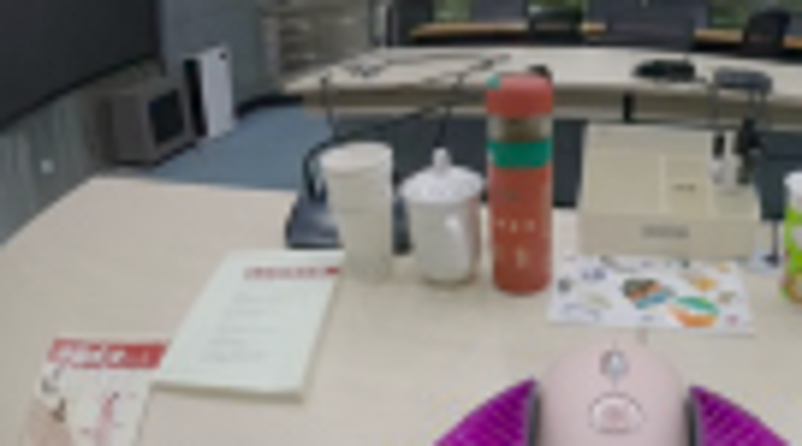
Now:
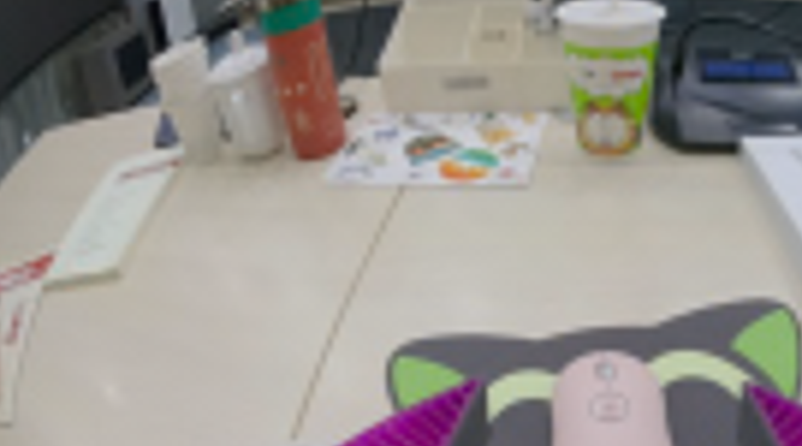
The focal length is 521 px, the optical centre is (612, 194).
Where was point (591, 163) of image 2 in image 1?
[794, 311]
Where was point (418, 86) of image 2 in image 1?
[618, 230]
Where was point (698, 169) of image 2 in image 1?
out of view
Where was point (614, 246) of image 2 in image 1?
out of view
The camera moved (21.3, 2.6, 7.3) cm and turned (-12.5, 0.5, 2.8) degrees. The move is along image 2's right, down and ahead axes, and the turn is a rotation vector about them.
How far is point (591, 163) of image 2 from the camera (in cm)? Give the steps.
Match in image 1: (794, 311)
Lens distortion: too large to triangulate
Depth ≈ 47.2 cm
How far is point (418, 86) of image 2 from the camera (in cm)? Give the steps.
Match in image 1: (618, 230)
Lens distortion: too large to triangulate
Depth ≈ 53.8 cm
